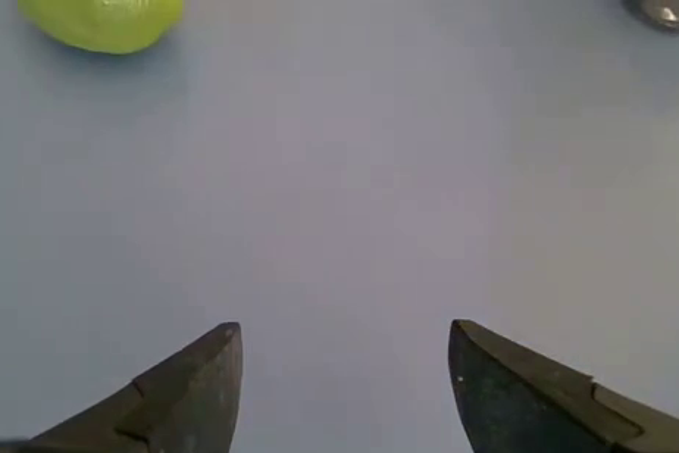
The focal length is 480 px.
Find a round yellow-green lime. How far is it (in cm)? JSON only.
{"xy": [112, 27], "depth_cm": 16.5}
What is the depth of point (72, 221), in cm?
17.1
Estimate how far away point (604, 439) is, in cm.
6.0
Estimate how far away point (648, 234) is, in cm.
20.7
